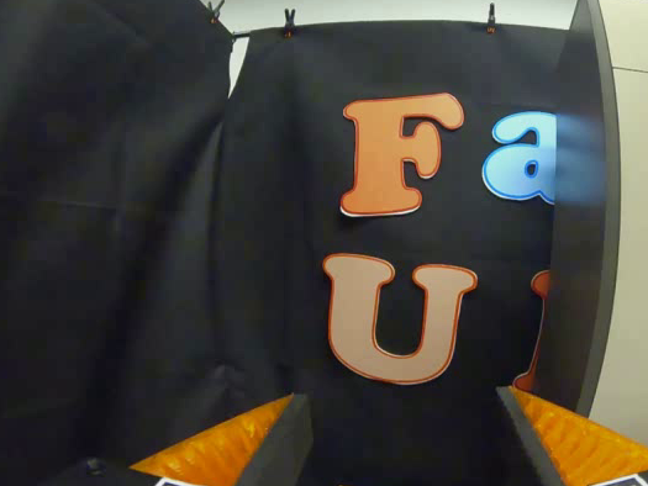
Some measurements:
The camera is separated from the spot at (228, 355) by 89.4 cm.
Comparing the spot at (180, 434) and the spot at (290, 174), the smaller distance from the camera belongs to the spot at (180, 434).
The depth of the spot at (289, 447) is 12.1 cm.
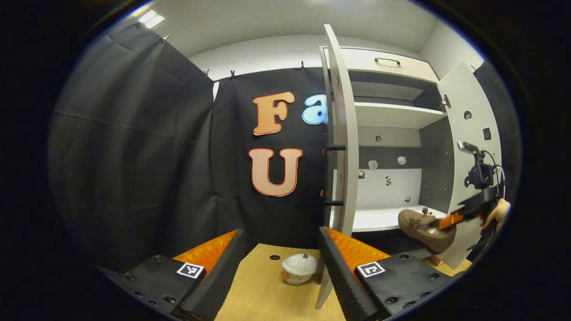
The camera is separated from the spot at (199, 196) by 92.0 cm.
The depth of the spot at (172, 113) is 81.1 cm.
